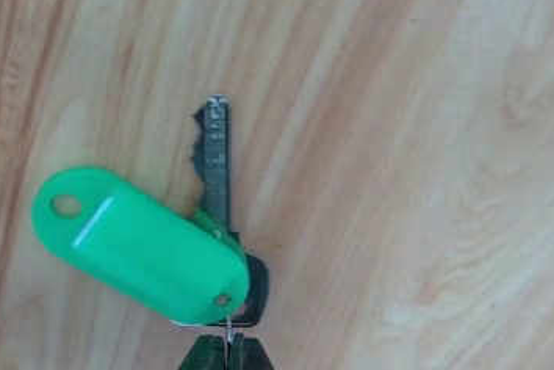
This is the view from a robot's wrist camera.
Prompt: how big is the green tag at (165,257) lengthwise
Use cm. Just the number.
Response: 4.8

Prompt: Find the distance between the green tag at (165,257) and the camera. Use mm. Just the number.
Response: 137

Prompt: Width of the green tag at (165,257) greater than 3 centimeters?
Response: no

